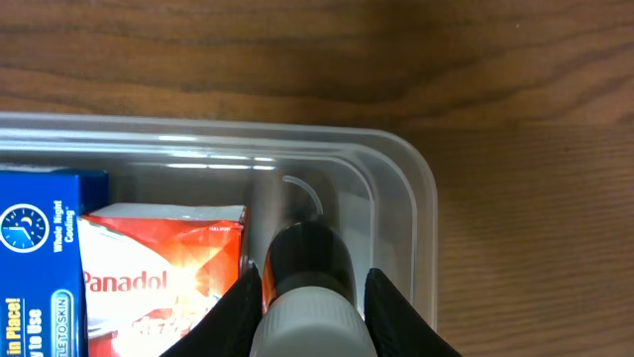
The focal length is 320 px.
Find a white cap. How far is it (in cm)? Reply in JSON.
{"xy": [311, 326], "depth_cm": 6.8}
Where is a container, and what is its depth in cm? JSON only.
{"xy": [192, 163], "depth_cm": 17.8}
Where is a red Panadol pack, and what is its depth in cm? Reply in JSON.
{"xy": [161, 249], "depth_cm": 14.7}
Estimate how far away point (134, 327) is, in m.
0.149
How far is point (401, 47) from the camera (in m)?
0.187
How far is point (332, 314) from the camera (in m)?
0.071
